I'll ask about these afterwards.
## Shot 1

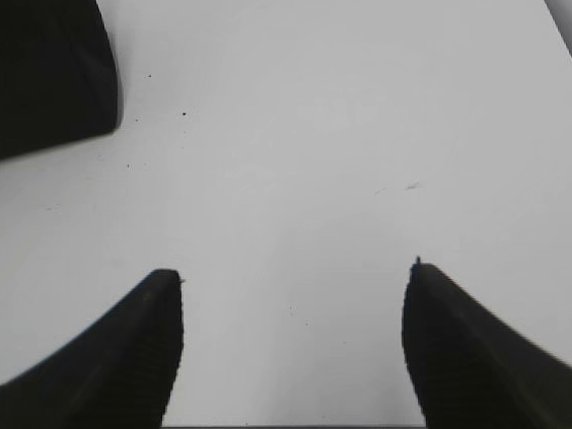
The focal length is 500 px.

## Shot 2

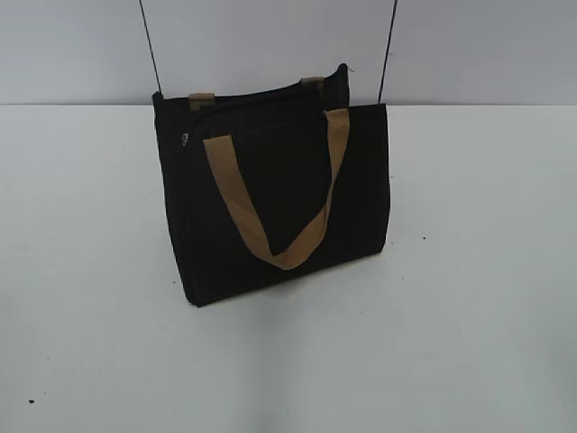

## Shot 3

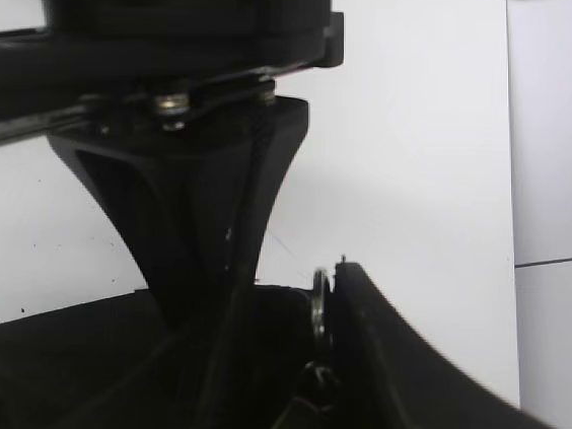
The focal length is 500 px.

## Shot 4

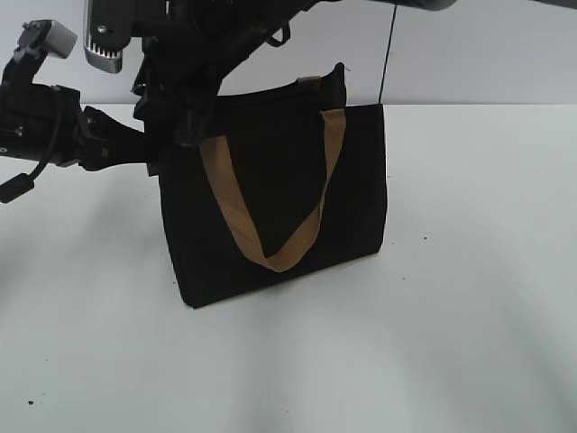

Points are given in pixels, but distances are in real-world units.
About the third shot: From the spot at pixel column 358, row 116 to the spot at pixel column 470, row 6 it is 181 mm.
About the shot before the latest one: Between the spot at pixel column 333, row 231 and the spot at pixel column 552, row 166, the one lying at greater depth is the spot at pixel column 552, row 166.
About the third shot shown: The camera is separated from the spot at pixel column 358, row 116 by 374 mm.
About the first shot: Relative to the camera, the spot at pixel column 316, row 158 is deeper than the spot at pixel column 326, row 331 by 74 mm.
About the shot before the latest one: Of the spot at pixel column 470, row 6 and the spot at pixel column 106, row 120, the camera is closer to the spot at pixel column 106, row 120.
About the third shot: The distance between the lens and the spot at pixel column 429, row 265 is 374 mm.
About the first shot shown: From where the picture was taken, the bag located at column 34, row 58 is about 386 mm away.
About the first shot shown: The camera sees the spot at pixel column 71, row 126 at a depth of 423 mm.
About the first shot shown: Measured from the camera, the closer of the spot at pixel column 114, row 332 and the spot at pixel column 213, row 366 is the spot at pixel column 114, row 332.
